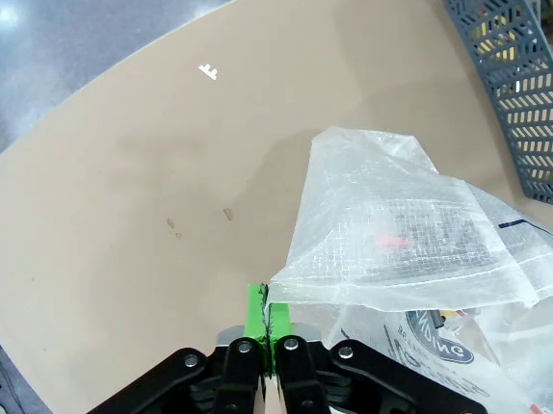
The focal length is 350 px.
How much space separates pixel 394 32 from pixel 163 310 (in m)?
0.381

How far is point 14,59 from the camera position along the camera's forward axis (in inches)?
41.86

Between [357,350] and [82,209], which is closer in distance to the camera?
[357,350]

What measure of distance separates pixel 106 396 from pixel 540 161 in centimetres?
57.2

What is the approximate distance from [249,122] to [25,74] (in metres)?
1.322

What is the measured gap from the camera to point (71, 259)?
0.332m

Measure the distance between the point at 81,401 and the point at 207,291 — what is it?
251 millimetres

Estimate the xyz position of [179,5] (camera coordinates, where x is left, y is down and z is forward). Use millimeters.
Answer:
(350, -725, 1077)

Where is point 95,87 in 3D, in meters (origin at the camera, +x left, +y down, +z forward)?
(0.185, -0.123, 0.311)

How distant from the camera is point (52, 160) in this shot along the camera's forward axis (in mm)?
317

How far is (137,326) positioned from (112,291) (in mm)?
48

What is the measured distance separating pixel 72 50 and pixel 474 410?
1454 millimetres

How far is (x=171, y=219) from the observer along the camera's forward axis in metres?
0.334

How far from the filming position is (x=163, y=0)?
1070 mm

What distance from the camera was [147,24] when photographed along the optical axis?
1.079m

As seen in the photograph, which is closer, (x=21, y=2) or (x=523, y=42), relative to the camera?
(x=523, y=42)

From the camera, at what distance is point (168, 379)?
0.090 meters

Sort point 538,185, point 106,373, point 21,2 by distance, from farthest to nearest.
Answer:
point 21,2 > point 106,373 > point 538,185

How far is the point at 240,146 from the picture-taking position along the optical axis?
1.078 feet

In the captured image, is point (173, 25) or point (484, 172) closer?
point (484, 172)

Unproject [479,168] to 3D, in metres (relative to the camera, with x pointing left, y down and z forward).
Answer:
(-0.225, -0.045, 0.342)

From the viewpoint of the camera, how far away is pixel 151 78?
1.030 ft

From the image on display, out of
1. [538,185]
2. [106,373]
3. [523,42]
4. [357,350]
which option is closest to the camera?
[357,350]
